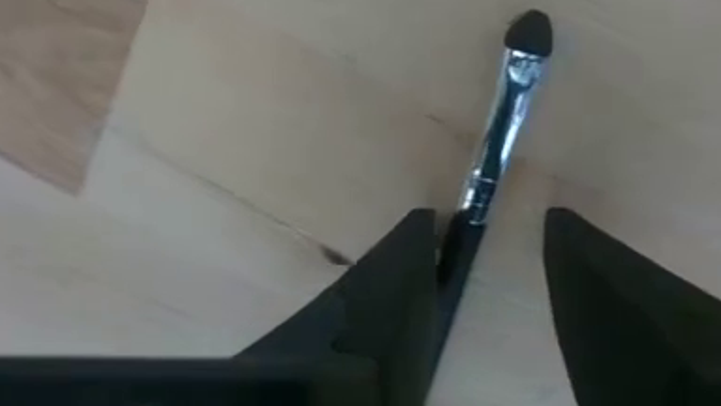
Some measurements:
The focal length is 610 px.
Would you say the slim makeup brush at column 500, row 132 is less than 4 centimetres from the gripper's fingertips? yep
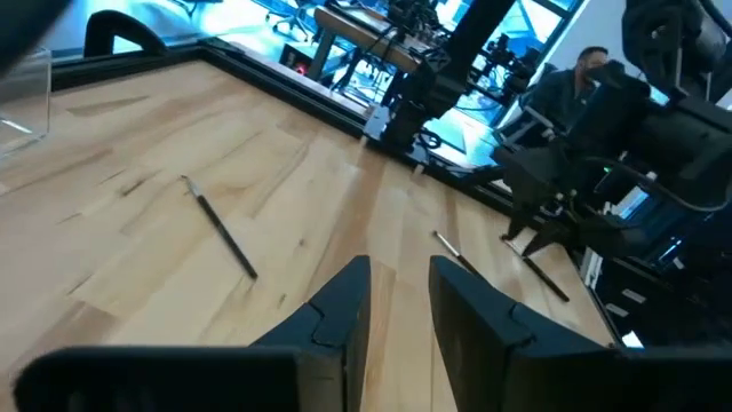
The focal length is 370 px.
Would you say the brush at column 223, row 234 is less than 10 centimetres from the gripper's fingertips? nope
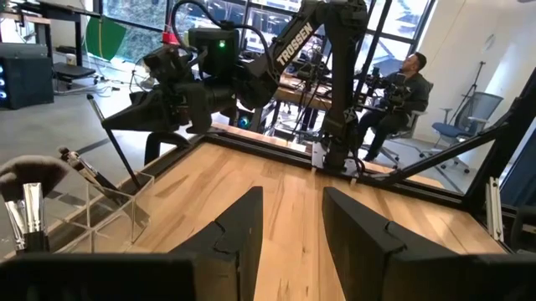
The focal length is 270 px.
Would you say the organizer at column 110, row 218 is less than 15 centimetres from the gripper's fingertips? nope
